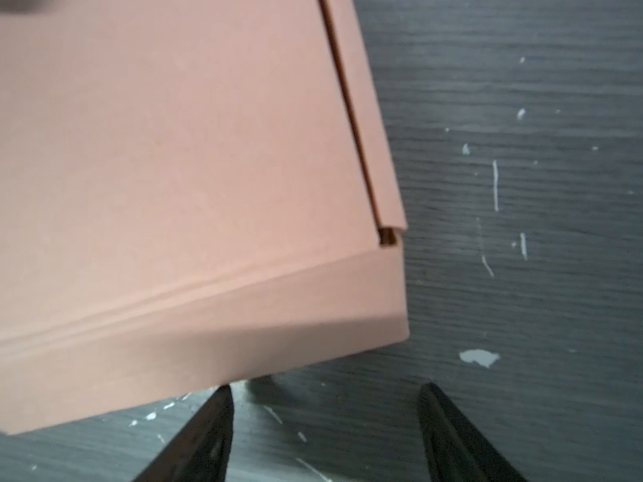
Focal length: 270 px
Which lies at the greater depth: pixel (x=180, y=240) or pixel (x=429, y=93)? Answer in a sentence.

Out of pixel (x=180, y=240) and pixel (x=429, y=93), the one further from the camera is pixel (x=429, y=93).

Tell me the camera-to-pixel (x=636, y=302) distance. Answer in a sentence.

Relative to the camera, pixel (x=636, y=302) sits at a depth of 8.7 cm.

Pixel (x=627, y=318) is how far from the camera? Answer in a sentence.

Pixel (x=627, y=318) has a depth from the camera of 8.8 cm.

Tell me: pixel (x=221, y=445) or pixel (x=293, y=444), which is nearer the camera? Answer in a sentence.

Between pixel (x=221, y=445) and pixel (x=293, y=444), the one closer to the camera is pixel (x=221, y=445).

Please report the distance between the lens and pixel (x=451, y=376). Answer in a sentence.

The estimated depth of pixel (x=451, y=376) from the camera is 9.5 cm.

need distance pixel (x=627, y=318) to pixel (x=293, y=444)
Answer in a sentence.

Pixel (x=293, y=444) lies at a distance from pixel (x=627, y=318) of about 12.4 cm.

